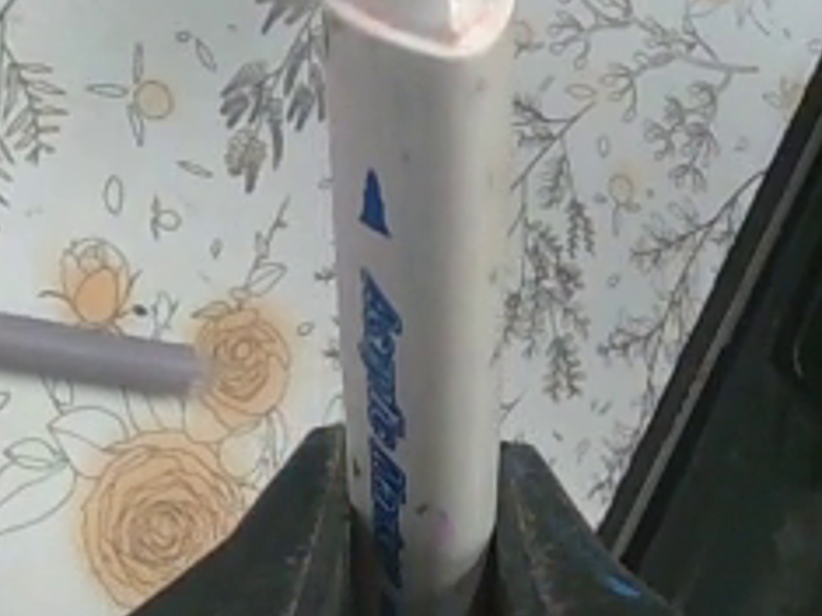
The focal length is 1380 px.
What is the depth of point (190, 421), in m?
0.314
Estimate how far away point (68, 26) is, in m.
0.310
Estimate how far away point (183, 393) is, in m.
0.313
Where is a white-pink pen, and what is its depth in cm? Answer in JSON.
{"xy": [414, 148], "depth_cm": 8.7}
